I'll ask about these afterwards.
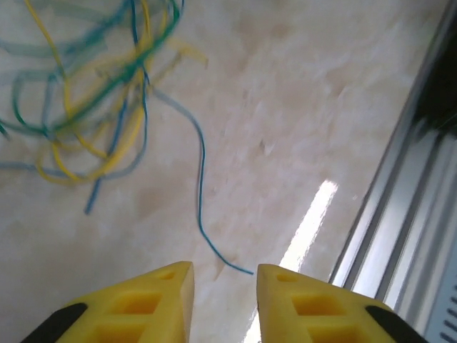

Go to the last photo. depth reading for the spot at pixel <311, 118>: 0.272 m
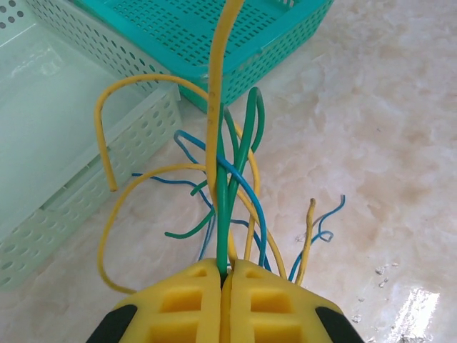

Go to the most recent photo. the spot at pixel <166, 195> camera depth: 0.289 m
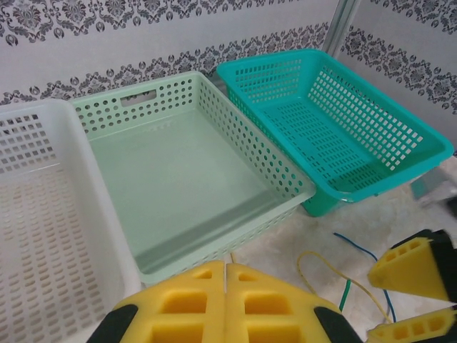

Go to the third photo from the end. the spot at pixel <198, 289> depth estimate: 0.220 m
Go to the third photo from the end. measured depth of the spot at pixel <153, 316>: 0.060 m
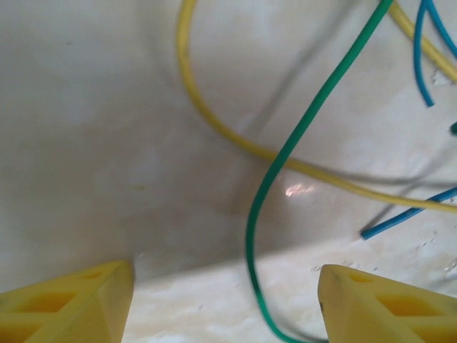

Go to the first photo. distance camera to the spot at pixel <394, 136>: 0.279 m
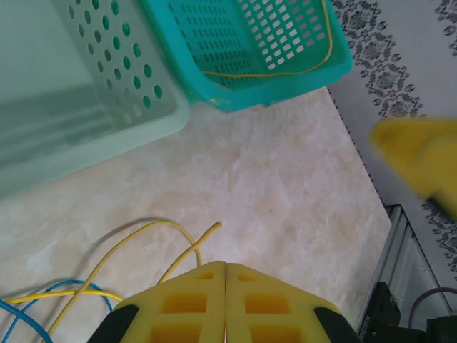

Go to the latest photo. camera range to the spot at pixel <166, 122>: 0.163 m
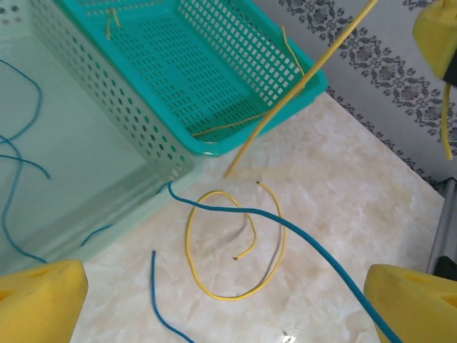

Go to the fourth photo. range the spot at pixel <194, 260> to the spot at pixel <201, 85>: 0.060 m
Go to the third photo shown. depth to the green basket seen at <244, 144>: 0.489 m
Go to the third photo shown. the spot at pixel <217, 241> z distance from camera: 0.313 m
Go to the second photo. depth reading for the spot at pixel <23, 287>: 0.257 m
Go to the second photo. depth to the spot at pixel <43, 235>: 0.240 m
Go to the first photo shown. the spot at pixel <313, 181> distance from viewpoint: 0.256 m
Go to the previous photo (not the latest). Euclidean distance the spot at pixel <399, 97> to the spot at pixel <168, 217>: 0.488 m
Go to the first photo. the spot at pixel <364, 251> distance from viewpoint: 0.246 m
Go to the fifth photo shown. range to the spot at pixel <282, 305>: 0.070 m
